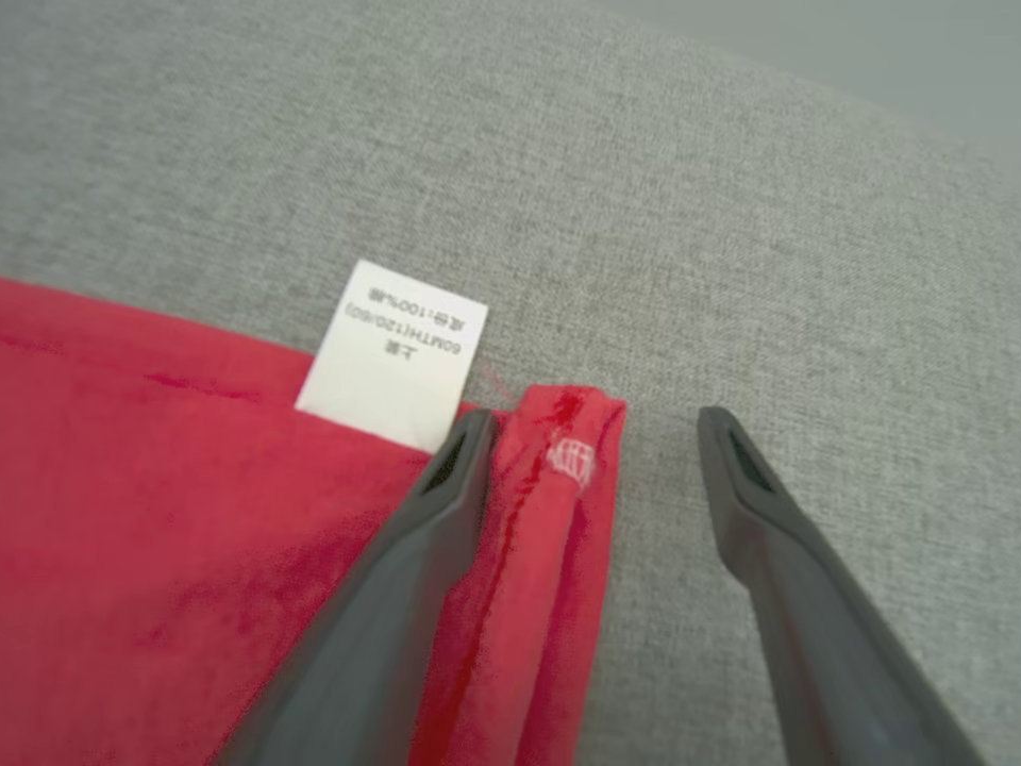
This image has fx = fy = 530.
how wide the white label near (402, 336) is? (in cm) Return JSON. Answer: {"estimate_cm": 2.6}
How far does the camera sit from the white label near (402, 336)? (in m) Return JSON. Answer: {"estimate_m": 0.098}
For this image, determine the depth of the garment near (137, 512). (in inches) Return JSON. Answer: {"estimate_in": 2.9}
